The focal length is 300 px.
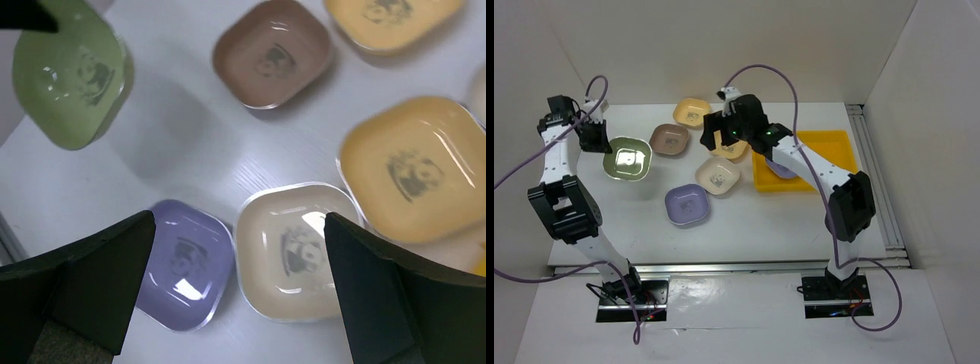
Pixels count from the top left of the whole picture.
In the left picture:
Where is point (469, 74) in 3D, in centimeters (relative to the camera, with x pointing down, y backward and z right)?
(-12.2, -34.0, 25.4)

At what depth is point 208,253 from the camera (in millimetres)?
388

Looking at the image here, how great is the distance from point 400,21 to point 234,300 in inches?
16.16

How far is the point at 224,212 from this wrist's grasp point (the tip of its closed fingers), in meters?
0.248

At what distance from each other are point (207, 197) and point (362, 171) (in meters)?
0.202

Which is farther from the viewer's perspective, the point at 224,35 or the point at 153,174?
the point at 153,174

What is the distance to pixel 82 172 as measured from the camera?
48.4 cm

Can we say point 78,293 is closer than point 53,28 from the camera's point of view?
Yes

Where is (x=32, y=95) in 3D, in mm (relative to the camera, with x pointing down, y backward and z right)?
(-97, -338, -249)

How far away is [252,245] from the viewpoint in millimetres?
371

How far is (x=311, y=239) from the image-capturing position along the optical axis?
1.163 feet

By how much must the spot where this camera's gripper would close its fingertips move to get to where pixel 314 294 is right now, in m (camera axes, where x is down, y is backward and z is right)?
(0.113, -0.191, 0.080)

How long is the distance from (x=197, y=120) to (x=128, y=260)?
13.47 inches

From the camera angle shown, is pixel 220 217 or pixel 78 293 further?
pixel 220 217

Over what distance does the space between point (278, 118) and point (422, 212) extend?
8.13 inches

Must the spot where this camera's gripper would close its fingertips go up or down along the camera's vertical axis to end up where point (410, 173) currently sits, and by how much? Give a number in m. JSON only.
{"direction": "up", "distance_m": 0.027}

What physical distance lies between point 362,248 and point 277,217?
0.276m

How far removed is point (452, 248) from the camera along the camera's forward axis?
31.0 centimetres

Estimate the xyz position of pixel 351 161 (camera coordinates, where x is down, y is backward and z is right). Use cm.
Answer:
(-2.2, -34.8, 11.9)

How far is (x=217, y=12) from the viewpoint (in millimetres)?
468

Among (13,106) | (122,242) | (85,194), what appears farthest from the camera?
(13,106)

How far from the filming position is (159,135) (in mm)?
452

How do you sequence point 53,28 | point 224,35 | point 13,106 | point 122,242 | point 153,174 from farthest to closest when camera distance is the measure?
point 13,106 > point 153,174 > point 224,35 > point 53,28 > point 122,242

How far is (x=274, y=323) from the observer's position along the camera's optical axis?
34.8 cm

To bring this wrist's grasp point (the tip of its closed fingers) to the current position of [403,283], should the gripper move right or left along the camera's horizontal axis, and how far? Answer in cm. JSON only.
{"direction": "right", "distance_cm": 4.3}

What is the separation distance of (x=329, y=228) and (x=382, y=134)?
25.1 centimetres

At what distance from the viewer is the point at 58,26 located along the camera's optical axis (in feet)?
1.062
